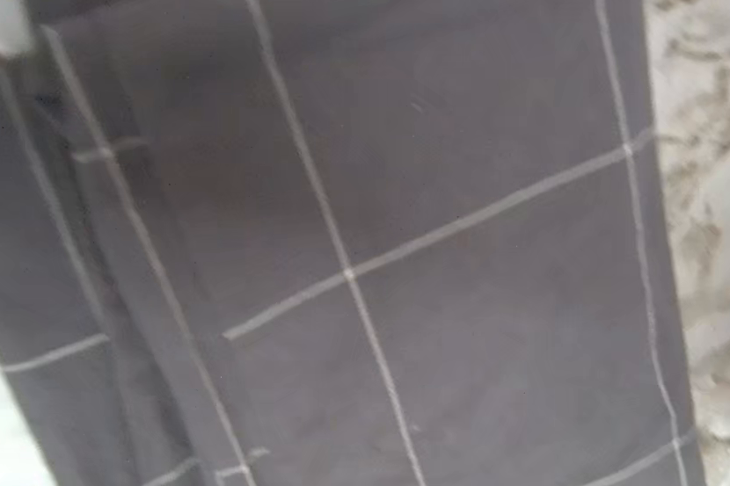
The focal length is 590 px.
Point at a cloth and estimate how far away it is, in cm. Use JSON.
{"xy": [296, 211], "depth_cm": 16.3}
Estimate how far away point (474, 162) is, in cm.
17.6
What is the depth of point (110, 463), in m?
0.17
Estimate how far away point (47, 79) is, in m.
0.15
